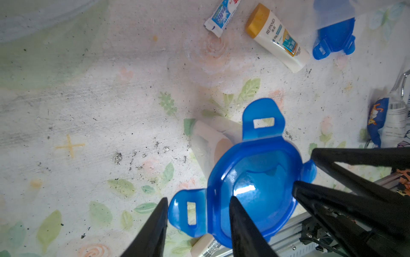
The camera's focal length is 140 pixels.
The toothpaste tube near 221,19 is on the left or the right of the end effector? right
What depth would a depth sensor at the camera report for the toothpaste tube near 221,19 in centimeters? 20.7 cm
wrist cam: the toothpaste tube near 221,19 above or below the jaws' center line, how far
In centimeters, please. 12.1 cm up
